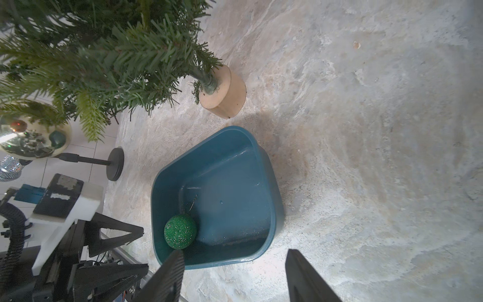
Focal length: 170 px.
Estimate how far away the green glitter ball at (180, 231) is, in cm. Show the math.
Actual size ≈ 5.5 cm
Edge pixels: (173, 217), (187, 246)
Size in the image = √((187 - 173)² + (246 - 217)²) = 32 px
Distance = focal length · actual size / size in the image = 170 · 5.5 / 32 = 29.2 cm
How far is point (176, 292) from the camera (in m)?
0.081
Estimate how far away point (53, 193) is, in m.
0.176
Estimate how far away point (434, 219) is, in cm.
16.0
